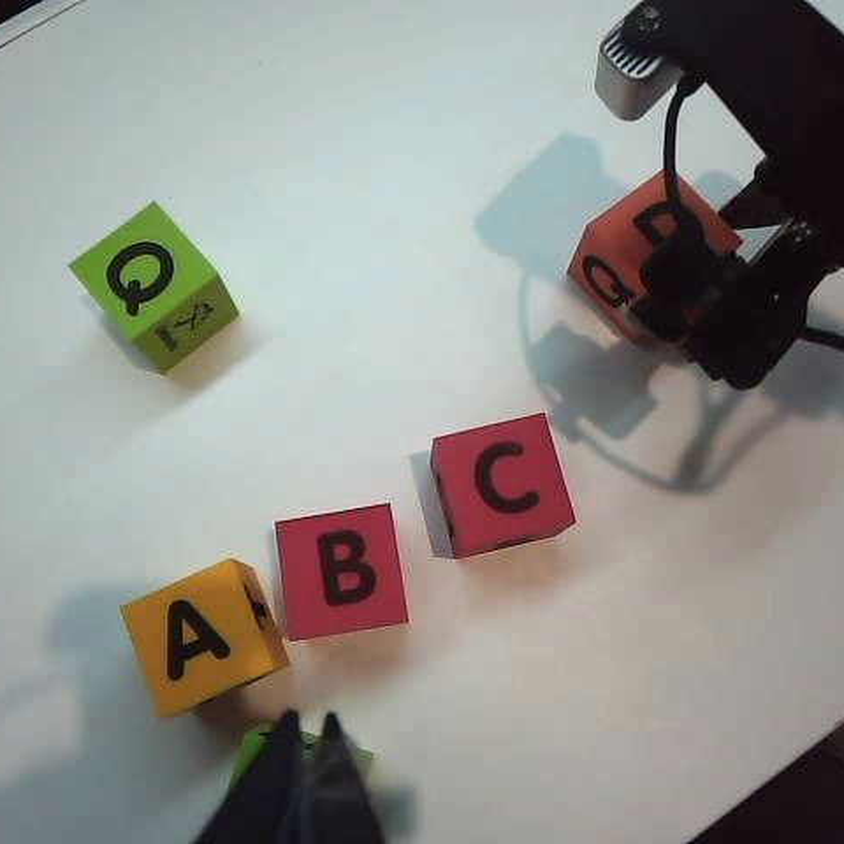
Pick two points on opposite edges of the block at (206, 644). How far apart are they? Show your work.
Real size ≈ 4.9 cm
Edges: (178, 580), (226, 690)
Size in the image = √((226 - 178)² + (690 - 580)²) = 120 px
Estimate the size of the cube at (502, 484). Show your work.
Real size ≈ 5.4 cm
Edges: (439, 500), (560, 470)
Size in the image = √((560 - 439)² + (500 - 470)²) = 125 px
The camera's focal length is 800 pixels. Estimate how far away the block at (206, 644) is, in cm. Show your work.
Distance = focal length × real size / size in the image = 800 × 4.9 / 120 = 32.7 cm
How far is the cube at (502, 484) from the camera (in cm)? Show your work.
Distance = focal length × real size / size in the image = 800 × 5.4 / 125 = 34.6 cm
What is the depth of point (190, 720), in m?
0.371
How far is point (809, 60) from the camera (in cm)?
26.2
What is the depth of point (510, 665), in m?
0.372
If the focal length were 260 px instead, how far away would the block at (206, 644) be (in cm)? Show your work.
Distance = focal length × real size / size in the image = 260 × 4.9 / 120 = 10.6 cm
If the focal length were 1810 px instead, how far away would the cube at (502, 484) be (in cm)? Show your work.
Distance = focal length × real size / size in the image = 1810 × 5.4 / 125 = 78.2 cm
